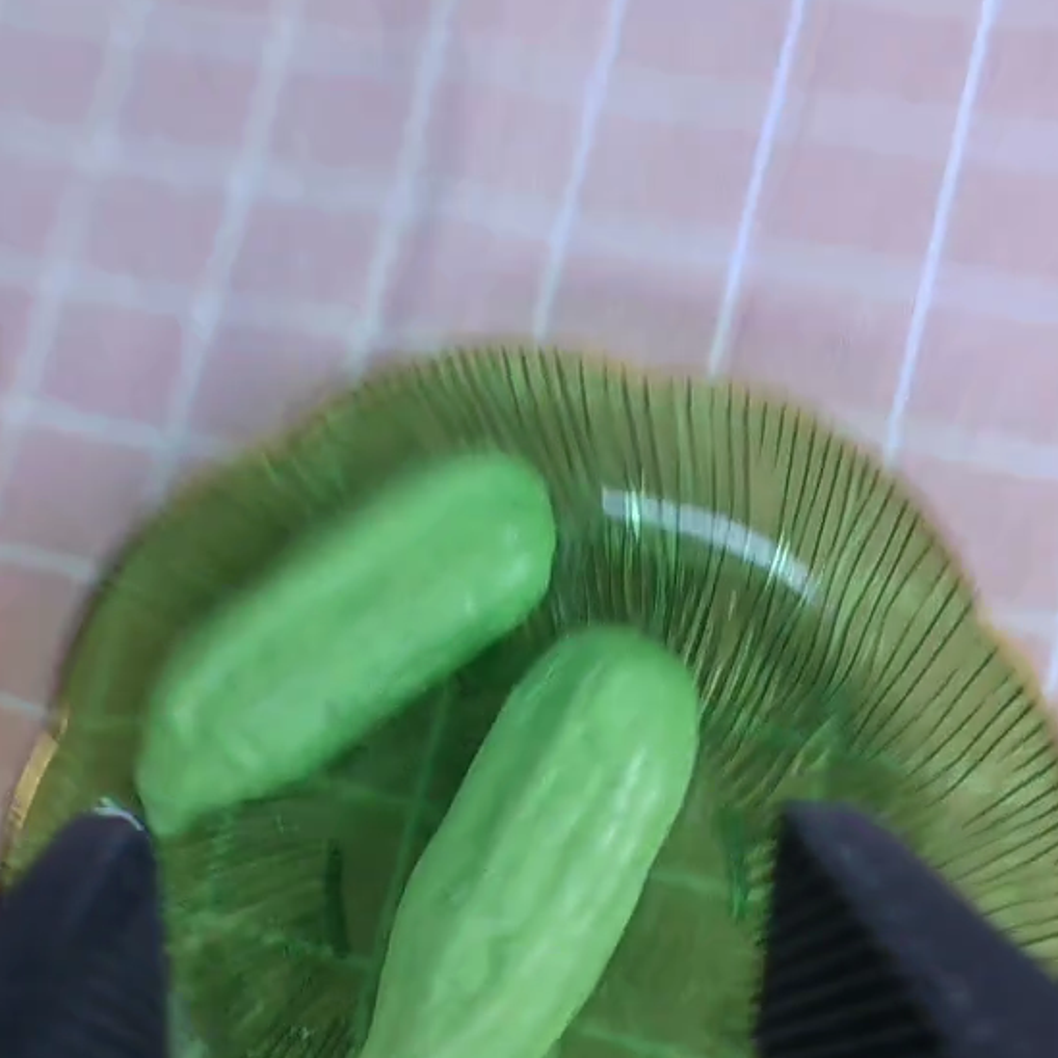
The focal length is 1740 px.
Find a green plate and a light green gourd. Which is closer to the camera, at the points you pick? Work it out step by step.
Green plate: at (750, 542), depth ≈ 38.9 cm
Light green gourd: at (536, 860), depth ≈ 32.6 cm
Compare the depths: 32.6 < 38.9
Closer to the camera: light green gourd
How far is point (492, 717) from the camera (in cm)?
38.6
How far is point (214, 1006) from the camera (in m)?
0.40
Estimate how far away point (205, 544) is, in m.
0.39
